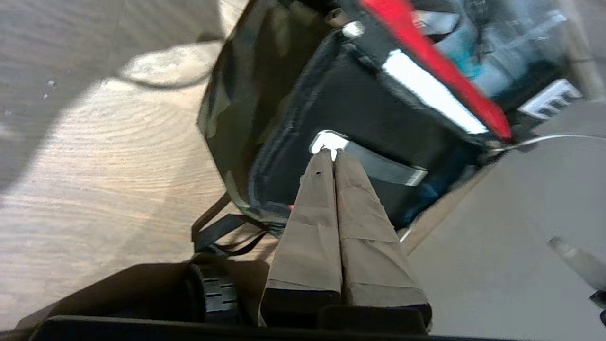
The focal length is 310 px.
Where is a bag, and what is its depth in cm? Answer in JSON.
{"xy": [333, 78], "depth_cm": 24.7}
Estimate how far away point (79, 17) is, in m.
0.277
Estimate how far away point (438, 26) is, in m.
0.413
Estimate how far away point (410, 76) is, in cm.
25.5
